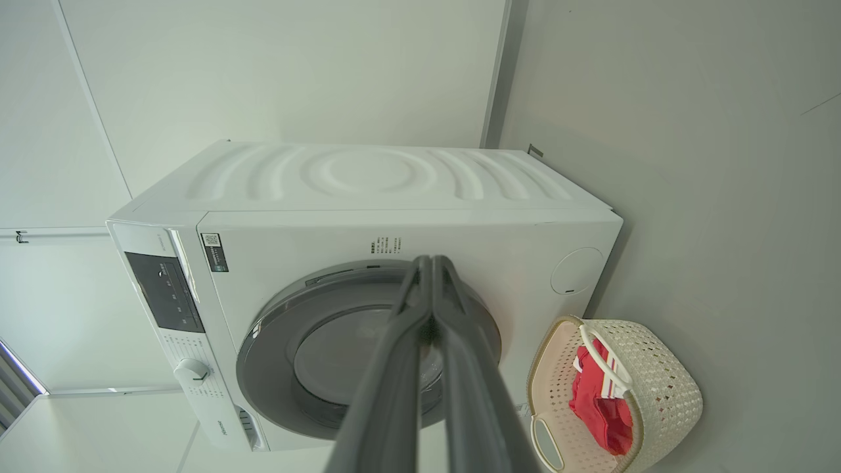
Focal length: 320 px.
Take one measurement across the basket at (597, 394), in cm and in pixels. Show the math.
Real size ≈ 28.4 cm
Edges: (528, 394), (700, 394)
Size in pixels = 700 − 528 = 172 px
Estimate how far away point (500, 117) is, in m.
1.086
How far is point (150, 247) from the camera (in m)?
0.422
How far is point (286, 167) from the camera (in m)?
0.633
